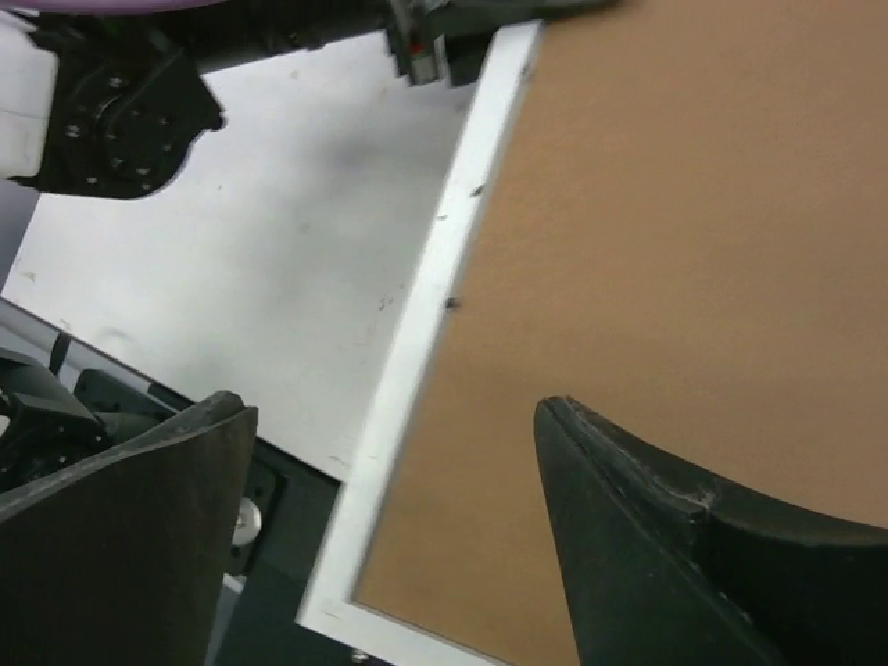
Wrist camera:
> Check whether the white border strip sits less than 6 centimeters away from the jaw tips. True or false?
false
